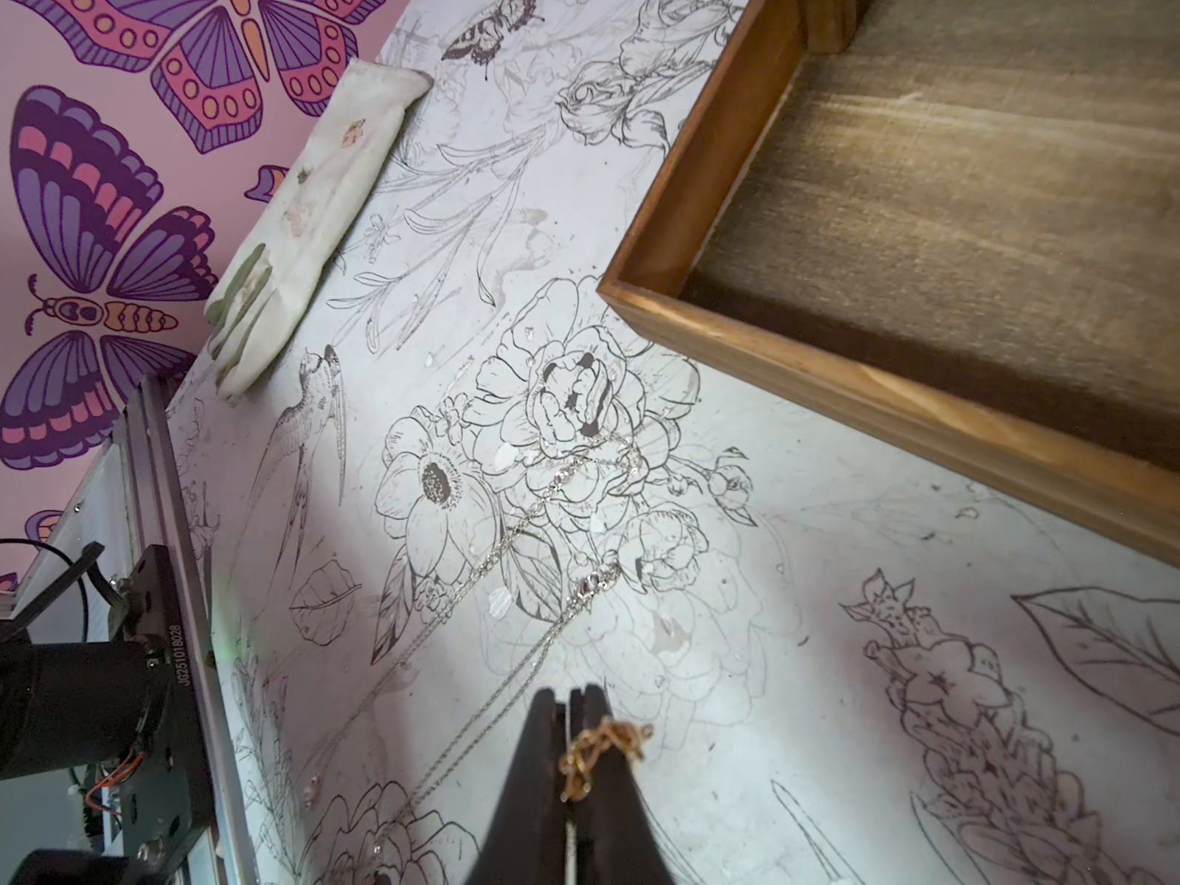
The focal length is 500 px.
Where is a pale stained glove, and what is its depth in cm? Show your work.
Position in the image: (257, 308)
Edge pixels: (216, 372), (399, 68)
Size in the image = √((399 - 216)² + (372 - 68)²) = 355 px
Real size ≈ 24.7 cm
Distance from the camera = focal length × real size / size in the image = 500 × 24.7 / 355 = 34.8 cm
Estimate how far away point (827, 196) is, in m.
0.170
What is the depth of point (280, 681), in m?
0.264
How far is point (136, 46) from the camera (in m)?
0.380
